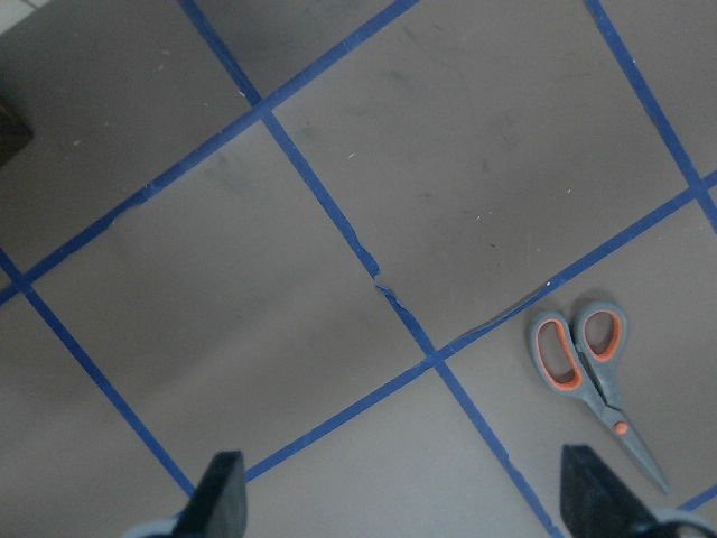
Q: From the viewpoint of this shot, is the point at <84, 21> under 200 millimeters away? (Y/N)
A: N
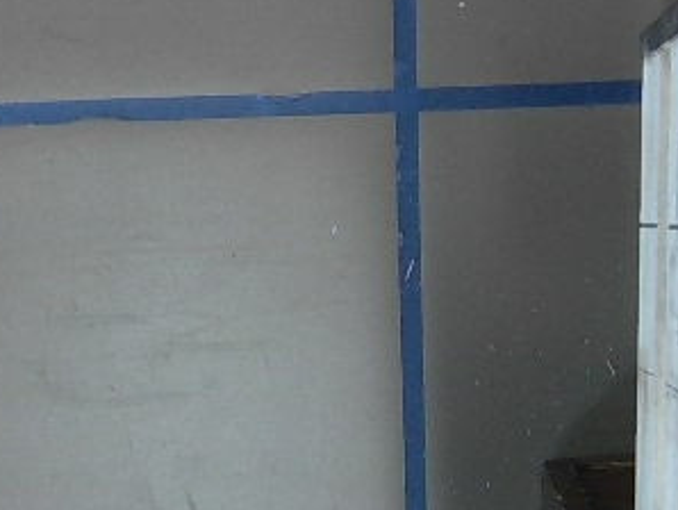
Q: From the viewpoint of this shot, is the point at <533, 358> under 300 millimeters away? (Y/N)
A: N
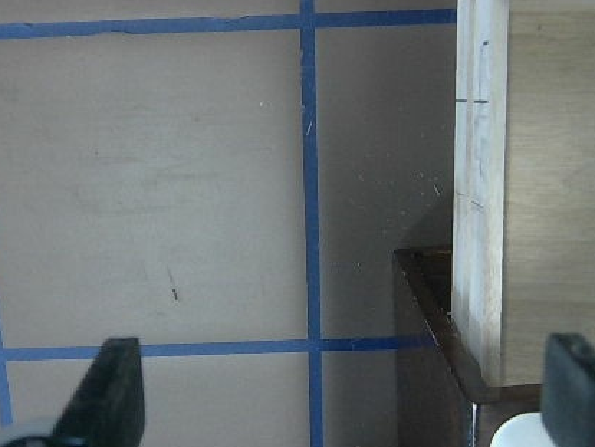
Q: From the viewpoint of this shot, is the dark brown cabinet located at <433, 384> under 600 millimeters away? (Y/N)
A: Y
